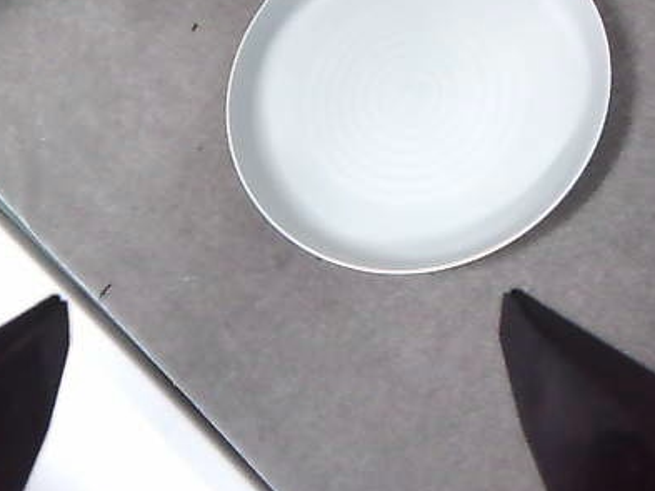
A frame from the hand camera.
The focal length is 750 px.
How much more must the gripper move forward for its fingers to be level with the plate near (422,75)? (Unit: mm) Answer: 256 mm
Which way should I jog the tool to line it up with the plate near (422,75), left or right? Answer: right
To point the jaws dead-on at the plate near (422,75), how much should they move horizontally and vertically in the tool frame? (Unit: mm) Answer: right: 68 mm and down: 36 mm
